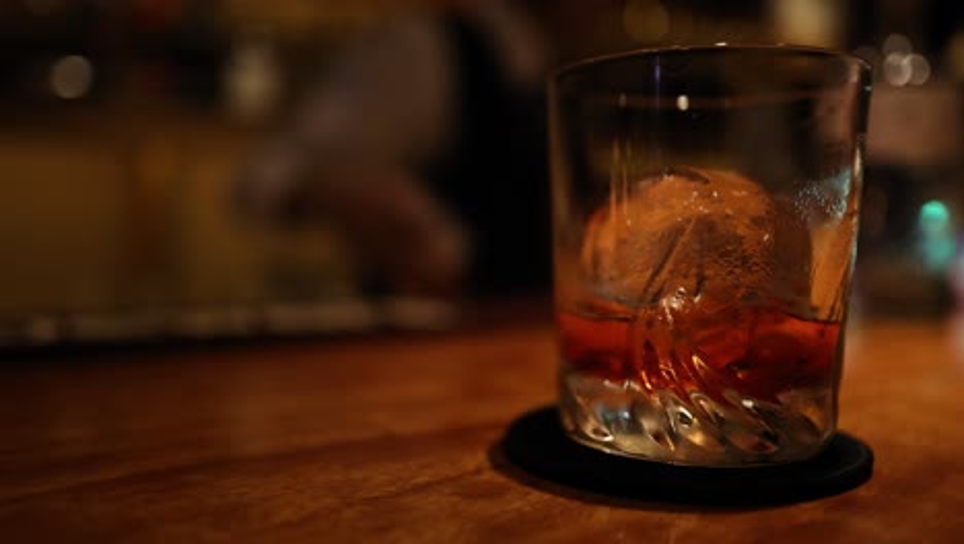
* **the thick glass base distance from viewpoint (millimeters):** 309
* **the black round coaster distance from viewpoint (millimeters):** 292
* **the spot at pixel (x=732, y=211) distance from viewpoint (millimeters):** 316
